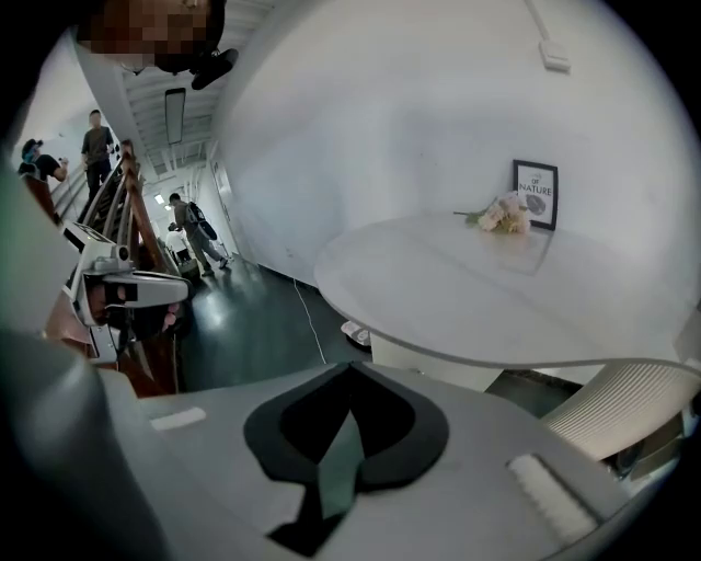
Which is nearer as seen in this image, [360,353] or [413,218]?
[413,218]

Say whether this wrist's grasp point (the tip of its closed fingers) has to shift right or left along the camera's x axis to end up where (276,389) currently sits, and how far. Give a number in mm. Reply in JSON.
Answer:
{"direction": "left", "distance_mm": 27}

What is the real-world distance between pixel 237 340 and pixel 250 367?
382 mm

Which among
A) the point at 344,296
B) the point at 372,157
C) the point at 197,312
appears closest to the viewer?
the point at 344,296

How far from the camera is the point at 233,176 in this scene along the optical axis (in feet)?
5.78

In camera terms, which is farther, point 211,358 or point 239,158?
point 239,158

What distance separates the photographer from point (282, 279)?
205.4 cm

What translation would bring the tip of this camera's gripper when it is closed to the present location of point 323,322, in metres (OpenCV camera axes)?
(-0.199, 0.274, 1.153)

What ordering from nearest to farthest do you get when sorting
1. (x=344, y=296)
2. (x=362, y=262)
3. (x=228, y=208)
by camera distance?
1. (x=344, y=296)
2. (x=362, y=262)
3. (x=228, y=208)

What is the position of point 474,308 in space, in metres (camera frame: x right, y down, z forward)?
(0.126, 0.028, 0.143)

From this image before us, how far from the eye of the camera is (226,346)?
3.868 ft

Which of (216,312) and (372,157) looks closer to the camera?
(372,157)

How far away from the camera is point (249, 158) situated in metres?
1.30

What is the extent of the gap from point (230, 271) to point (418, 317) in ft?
11.68

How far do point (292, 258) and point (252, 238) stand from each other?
1.16m

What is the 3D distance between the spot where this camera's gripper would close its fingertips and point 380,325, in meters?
0.06

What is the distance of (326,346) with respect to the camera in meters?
1.06

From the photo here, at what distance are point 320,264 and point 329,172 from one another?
0.78m

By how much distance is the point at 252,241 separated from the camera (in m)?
2.29

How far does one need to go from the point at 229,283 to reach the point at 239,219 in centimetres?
103.8

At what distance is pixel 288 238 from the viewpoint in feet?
4.79

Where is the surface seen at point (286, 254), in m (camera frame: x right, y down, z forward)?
(-0.665, -0.270, 1.657)

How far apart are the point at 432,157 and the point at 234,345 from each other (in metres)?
1.76

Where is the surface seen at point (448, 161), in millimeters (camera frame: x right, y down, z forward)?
(350, -424, 465)

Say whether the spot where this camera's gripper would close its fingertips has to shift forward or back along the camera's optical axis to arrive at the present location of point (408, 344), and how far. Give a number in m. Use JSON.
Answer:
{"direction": "forward", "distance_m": 0.022}

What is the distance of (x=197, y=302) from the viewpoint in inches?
76.75

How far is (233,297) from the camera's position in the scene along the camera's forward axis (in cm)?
188.8
